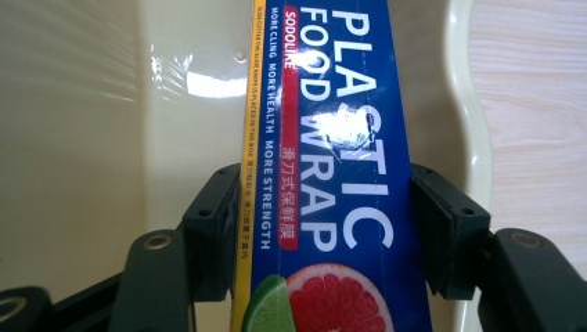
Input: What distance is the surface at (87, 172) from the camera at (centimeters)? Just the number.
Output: 14.7
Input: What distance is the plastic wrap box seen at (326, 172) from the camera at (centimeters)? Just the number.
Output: 9.1
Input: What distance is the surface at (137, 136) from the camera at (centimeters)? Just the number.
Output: 20.7
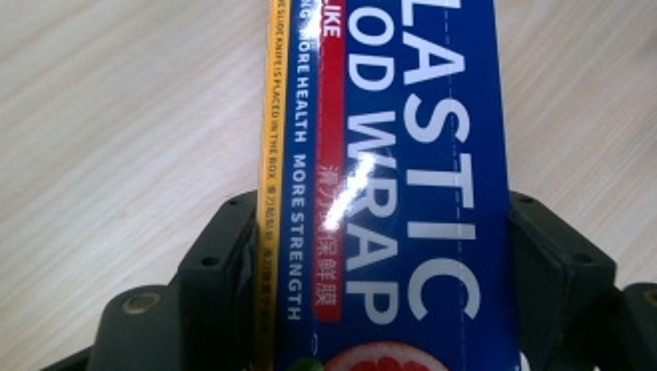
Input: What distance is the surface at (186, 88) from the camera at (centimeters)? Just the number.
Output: 19.6
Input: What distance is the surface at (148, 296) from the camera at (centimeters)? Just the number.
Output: 7.0
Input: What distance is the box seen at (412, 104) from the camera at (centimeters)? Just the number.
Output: 9.8
